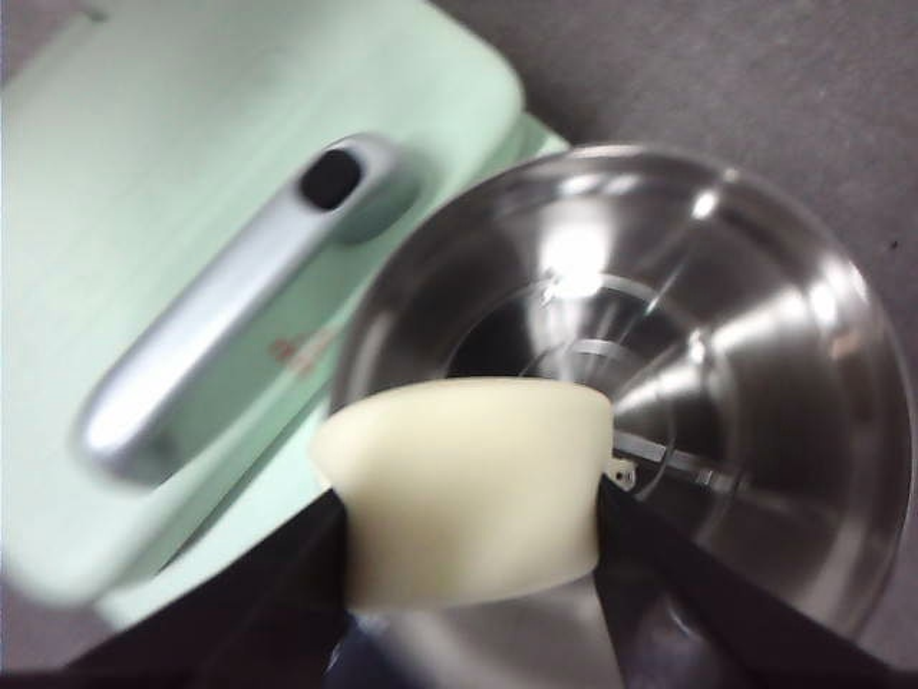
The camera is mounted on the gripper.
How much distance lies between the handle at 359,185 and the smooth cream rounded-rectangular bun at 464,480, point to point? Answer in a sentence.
The real-world distance between the handle at 359,185 and the smooth cream rounded-rectangular bun at 464,480 is approximately 12.4cm.
